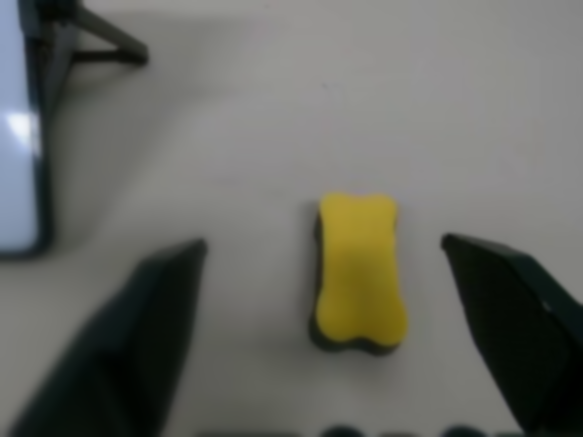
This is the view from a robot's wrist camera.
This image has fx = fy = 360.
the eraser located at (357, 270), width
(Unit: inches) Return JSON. {"estimate_in": 1.3}
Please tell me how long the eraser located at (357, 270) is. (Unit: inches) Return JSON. {"estimate_in": 2.7}
